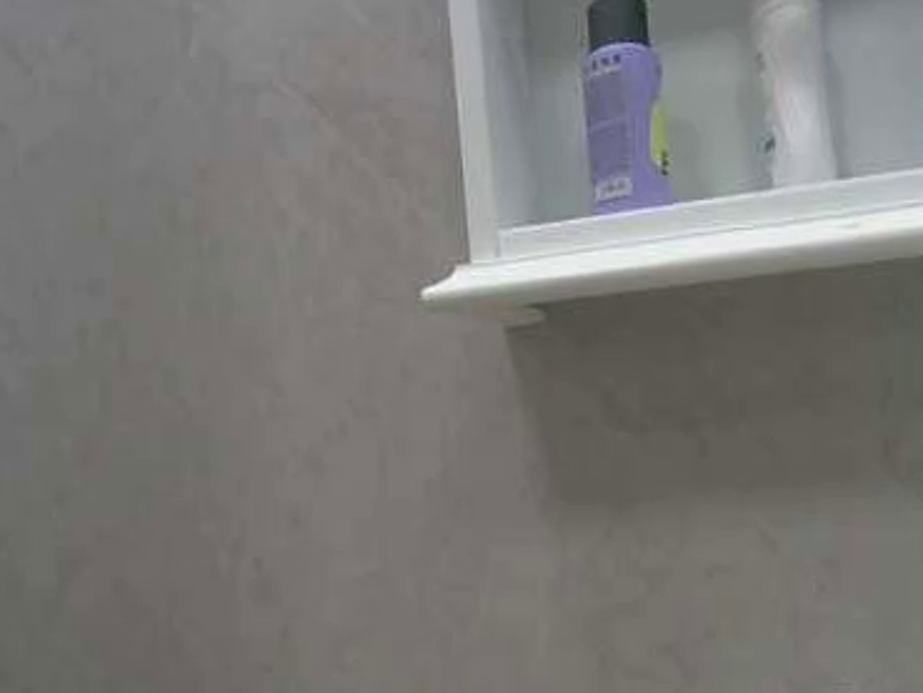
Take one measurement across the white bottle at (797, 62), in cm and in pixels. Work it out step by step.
Real size ~ 3.2 cm
Endpoints: (761, 66), (820, 60)
Size in the image = sqrt((820 - 761)**2 + (66 - 60)**2) = 59 px
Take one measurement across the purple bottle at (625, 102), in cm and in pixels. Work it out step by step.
Real size ~ 3.9 cm
Endpoints: (587, 106), (659, 100)
Size in the image = sqrt((659 - 587)**2 + (106 - 100)**2) = 72 px
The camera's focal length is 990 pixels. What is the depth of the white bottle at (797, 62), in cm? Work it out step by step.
Depth = focal length * real size / size in the image = 990 * 3.2 / 59 = 53.7 cm
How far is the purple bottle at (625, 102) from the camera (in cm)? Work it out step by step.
Depth = focal length * real size / size in the image = 990 * 3.9 / 72 = 53.6 cm
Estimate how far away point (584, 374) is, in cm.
62.8
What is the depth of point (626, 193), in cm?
52.2
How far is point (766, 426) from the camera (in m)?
0.599
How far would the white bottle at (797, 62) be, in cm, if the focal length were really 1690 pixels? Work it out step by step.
Depth = focal length * real size / size in the image = 1690 * 3.2 / 59 = 91.7 cm
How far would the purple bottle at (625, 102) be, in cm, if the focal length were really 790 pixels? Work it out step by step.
Depth = focal length * real size / size in the image = 790 * 3.9 / 72 = 42.8 cm
